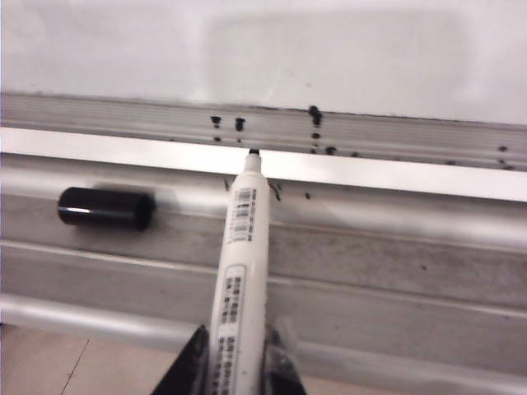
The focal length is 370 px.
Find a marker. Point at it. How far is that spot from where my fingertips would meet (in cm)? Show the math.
Where the fingertips would meet: pixel (233, 342), depth ≈ 9.6 cm
Marker: pixel (239, 308), depth ≈ 9.8 cm
Forward = object depth - fingertip depth = 9.8 - 9.6 = 0.2 cm
Right of the fingertips ≈ 0.1 cm
Down from the fingertips ≈ -0.8 cm
Distance = sqrt(forward^2 + right^2 + down^2) = sqrt(0.2^2 + 0.1^2 + (-0.8)^2) = 0.8 cm
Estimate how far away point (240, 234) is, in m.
0.116
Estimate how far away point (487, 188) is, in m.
0.144
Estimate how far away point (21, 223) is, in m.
0.159
